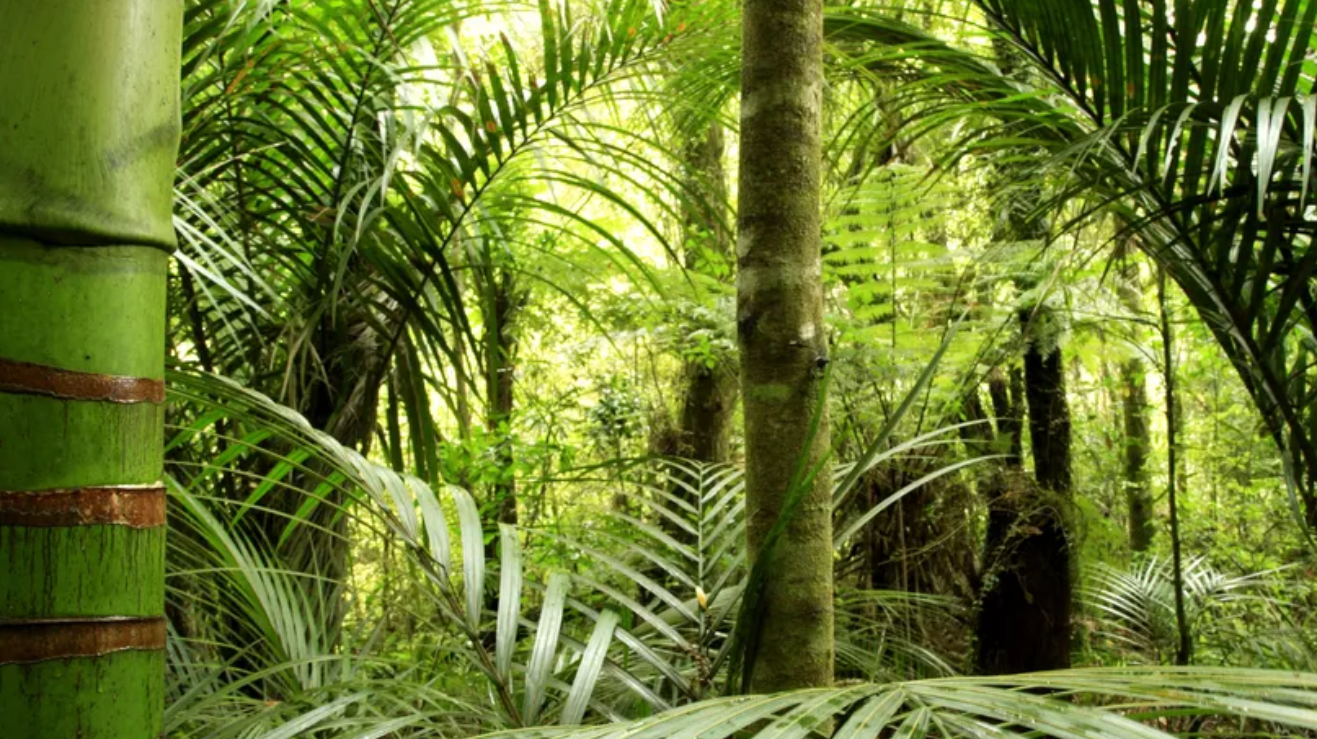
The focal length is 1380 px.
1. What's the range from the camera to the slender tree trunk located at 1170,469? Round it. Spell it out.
four hundred seventy-six centimetres
